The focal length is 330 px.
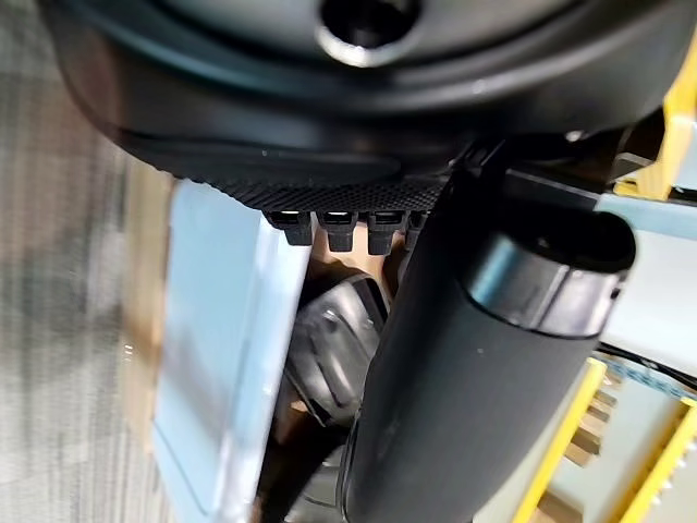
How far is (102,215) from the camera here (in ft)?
1.676

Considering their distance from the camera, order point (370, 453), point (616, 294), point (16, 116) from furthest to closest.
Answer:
1. point (16, 116)
2. point (370, 453)
3. point (616, 294)

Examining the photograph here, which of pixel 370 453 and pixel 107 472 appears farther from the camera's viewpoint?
pixel 107 472

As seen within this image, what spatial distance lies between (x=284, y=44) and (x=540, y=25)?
2.9cm

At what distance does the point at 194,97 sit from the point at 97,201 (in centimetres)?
59.8

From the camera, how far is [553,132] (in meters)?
0.049

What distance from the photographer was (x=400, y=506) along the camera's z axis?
0.087 m

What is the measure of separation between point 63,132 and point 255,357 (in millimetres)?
455

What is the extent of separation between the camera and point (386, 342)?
79 millimetres

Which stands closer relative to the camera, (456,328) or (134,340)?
(456,328)

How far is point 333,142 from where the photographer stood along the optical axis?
51 millimetres

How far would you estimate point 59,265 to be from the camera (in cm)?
49.5

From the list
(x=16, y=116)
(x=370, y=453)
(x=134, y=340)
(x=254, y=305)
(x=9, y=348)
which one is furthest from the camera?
(x=134, y=340)

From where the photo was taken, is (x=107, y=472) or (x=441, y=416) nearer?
(x=441, y=416)

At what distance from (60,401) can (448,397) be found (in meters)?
0.746

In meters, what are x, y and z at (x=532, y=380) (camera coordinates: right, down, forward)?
(0.032, 0.020, 0.062)

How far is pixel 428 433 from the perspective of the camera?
0.243ft

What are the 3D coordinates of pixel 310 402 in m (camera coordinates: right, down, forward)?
(-0.063, 0.152, 0.390)

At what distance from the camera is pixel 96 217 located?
0.505 meters

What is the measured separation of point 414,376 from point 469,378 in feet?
0.038

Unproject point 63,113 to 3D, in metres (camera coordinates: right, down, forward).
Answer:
(-0.409, -0.219, 0.443)

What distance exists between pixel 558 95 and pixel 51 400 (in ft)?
2.554

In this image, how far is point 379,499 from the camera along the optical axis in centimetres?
8.8
